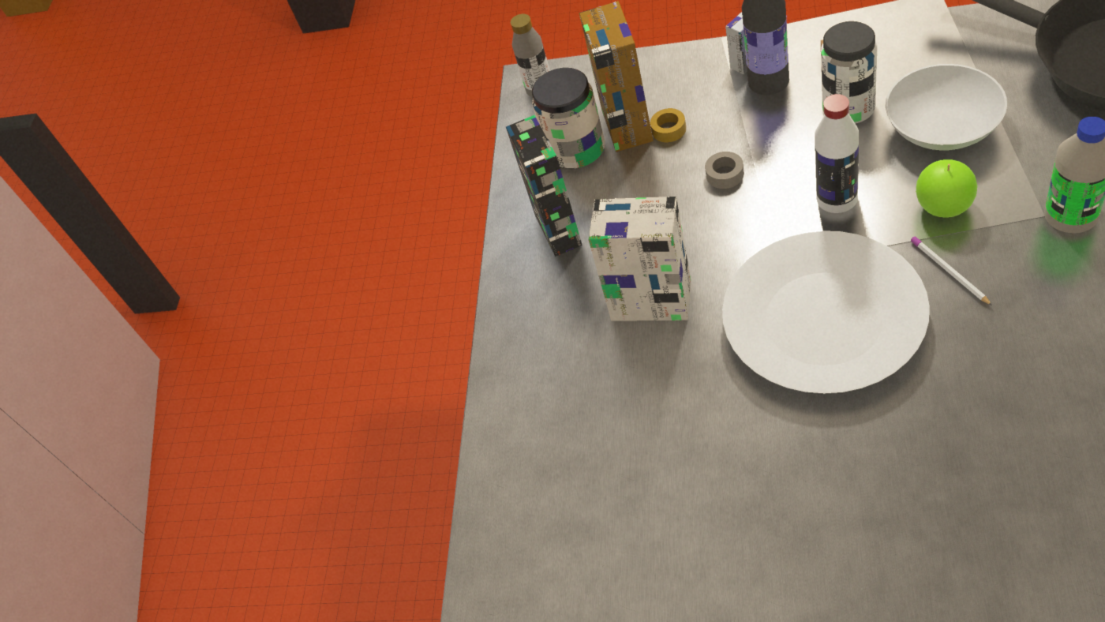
If you measured straight from the jar located at [850, 67] to the point at [266, 480] with a ruler, what would you get?
A: 292 cm
B: 144 cm
=> B
What's the as-the-crow-flies distance from the plate located at [825, 312] to the bottle located at [1078, 179]?
A: 16 cm
B: 67 cm
C: 33 cm
=> C
Tell me how far into the scene the jar located at [850, 67] sits, measured from the camera.
A: 250 cm
B: 146 cm
=> B
I'm wondering how far the box located at [616, 76] is from the point at [920, 320].
A: 24 cm
B: 52 cm
C: 5 cm
D: 11 cm
=> B
What distance is the bottle located at [1078, 179] from the camera at?
A: 219 cm
B: 129 cm
C: 372 cm
D: 630 cm
=> B
what depth is the box located at [616, 76] at
A: 614 cm
B: 150 cm
C: 304 cm
=> B
For this image, determine the depth of the point at [266, 480].
A: 228 cm
B: 422 cm
C: 783 cm
=> A
the depth at the point at [920, 320]?
A: 131 cm
B: 89 cm
C: 194 cm
D: 60 cm
=> A
